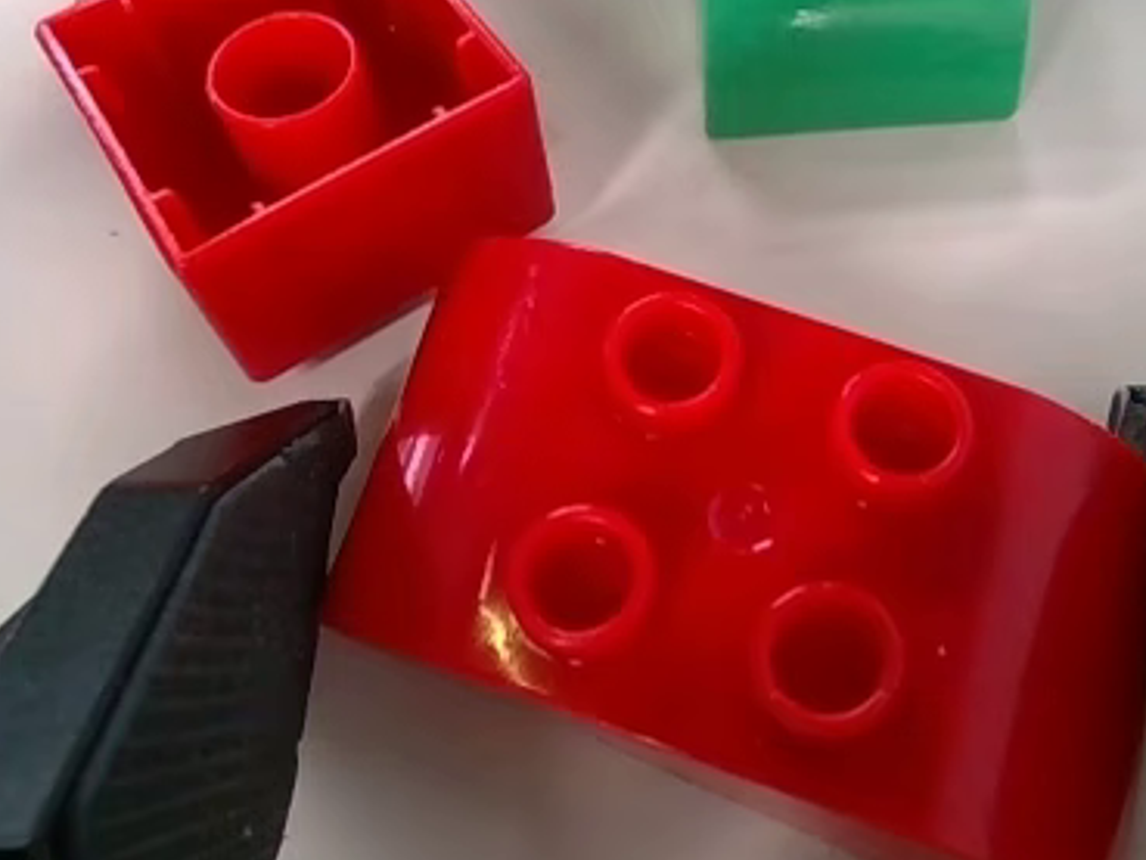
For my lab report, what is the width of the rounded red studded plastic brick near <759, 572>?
29 mm
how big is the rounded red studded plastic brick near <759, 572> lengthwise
55 mm
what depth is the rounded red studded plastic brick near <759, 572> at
76 mm
